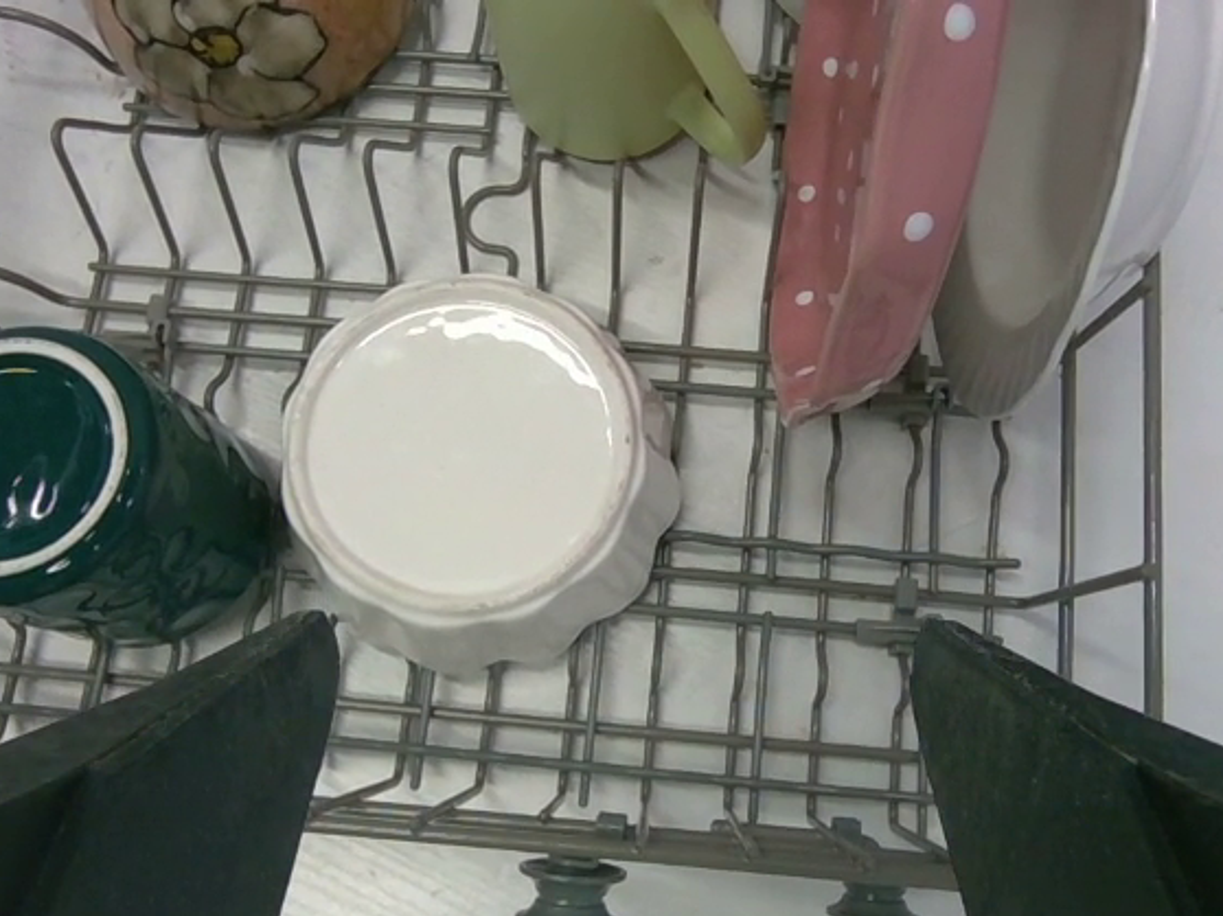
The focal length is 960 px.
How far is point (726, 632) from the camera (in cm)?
34.5
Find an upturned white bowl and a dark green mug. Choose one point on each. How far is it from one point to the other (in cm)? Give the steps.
Upturned white bowl: pixel (474, 463), depth ≈ 30.2 cm
Dark green mug: pixel (38, 487), depth ≈ 25.8 cm
Offset in the image plane ≈ 11.3 cm
Depth offset = 30.2 − 25.8 = 4.4 cm
Straight-line distance = √(offset in the image plane² + depth offset²) = √(11.3² + 4.4²) = 12.1 cm
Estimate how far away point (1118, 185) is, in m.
0.207
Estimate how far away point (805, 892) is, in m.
0.332
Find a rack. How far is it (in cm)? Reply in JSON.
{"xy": [750, 746], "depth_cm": 33.5}
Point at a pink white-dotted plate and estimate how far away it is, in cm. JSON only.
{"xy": [869, 198], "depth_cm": 20.3}
